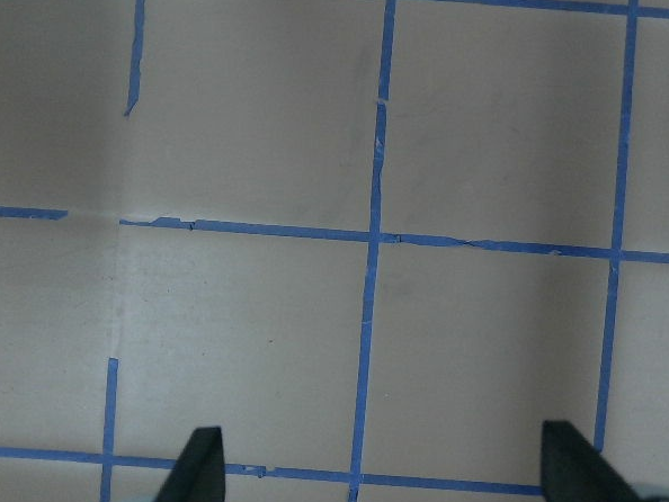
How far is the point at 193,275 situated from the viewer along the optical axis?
1.704ft

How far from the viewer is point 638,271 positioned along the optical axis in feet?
1.681

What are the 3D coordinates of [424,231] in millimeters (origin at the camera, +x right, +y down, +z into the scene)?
(88, -19, 515)

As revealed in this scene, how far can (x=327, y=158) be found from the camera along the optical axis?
515 mm

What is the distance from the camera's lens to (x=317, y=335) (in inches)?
20.43

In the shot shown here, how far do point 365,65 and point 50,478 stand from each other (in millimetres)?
517

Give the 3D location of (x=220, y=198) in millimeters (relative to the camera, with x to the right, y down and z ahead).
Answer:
(-113, -52, 517)

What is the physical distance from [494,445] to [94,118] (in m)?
0.511

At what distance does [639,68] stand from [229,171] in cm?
41.5

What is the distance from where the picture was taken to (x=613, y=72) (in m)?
0.508

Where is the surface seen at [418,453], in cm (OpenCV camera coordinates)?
(8.3, 20.0, 52.0)

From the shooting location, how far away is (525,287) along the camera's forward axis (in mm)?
515

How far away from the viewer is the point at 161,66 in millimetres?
515

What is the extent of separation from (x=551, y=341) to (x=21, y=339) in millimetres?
525

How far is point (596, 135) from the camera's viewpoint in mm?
510

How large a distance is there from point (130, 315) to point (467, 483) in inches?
14.73

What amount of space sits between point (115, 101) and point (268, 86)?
15.2cm

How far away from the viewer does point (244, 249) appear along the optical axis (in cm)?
51.8
